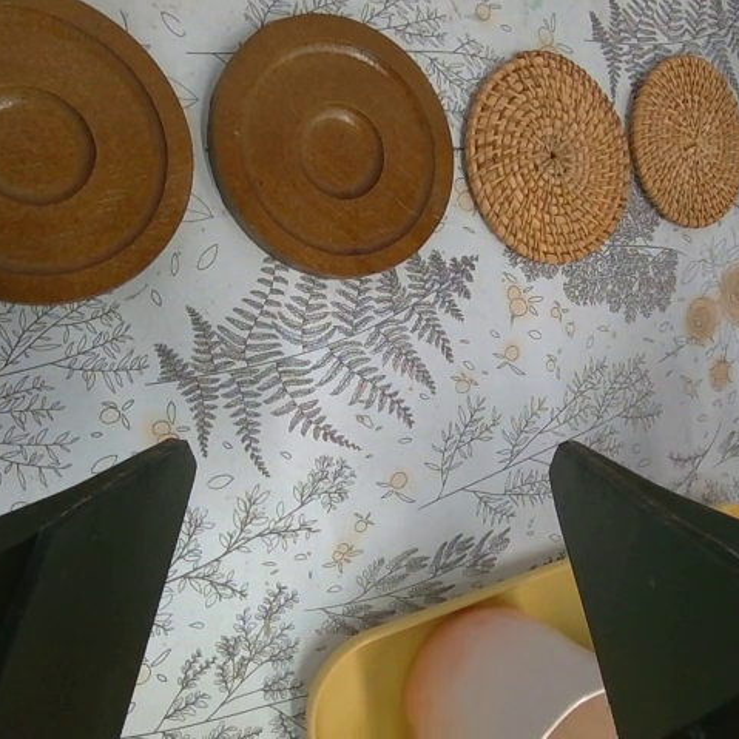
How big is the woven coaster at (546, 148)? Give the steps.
Actual span ≈ 10.6 cm
Edge pixels: (547, 53), (547, 261)
Apparent span = 261 − 53 = 208 px
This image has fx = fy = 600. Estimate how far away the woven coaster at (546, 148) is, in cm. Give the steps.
Distance from the camera = focal length × actual span / apparent span = 600 × 10.6 / 208 = 30.6 cm
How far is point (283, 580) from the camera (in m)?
0.261
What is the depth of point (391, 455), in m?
0.281
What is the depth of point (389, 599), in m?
0.284
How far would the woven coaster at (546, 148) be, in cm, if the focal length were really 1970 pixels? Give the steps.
Distance from the camera = focal length × actual span / apparent span = 1970 × 10.6 / 208 = 100.4 cm
